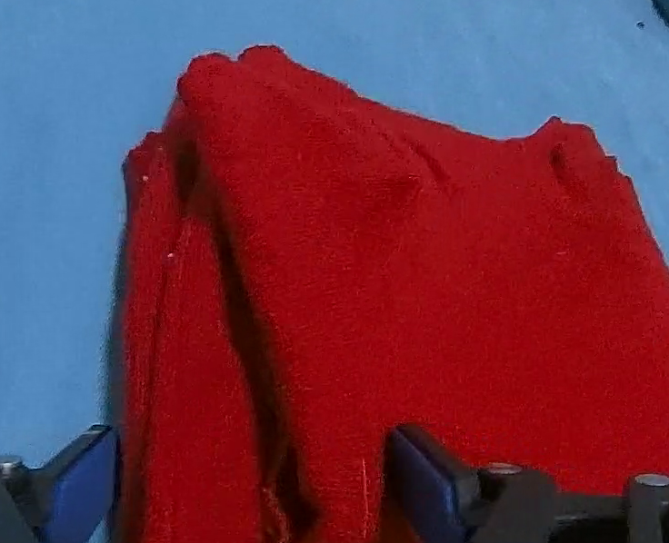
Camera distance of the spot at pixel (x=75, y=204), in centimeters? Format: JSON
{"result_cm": 16.9}
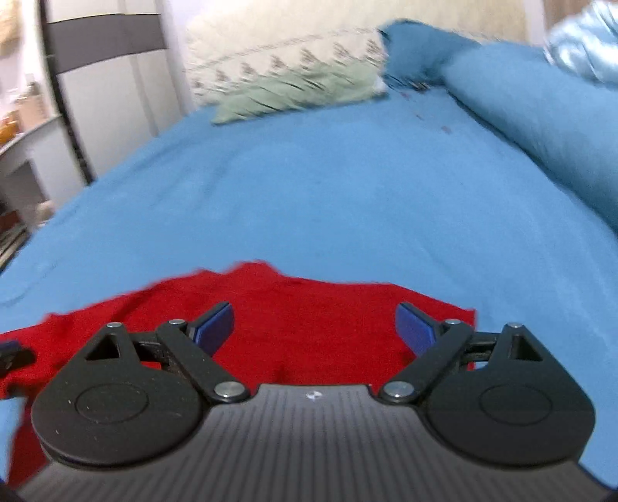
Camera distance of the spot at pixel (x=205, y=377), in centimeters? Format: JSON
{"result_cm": 6.1}
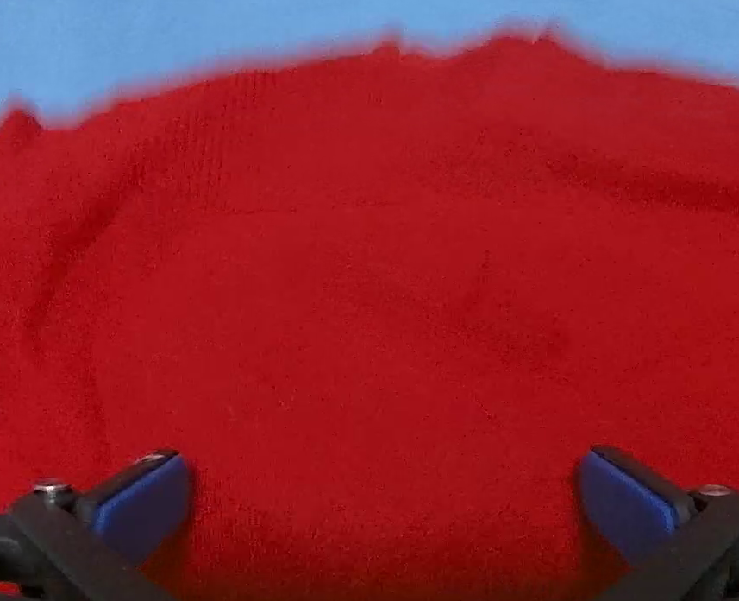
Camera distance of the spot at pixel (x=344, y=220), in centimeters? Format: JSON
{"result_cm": 19.0}
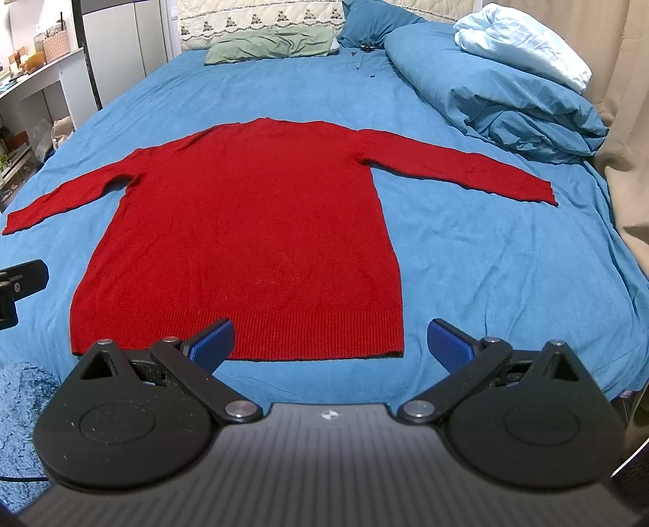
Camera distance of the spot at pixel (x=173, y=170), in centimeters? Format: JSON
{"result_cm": 52.4}
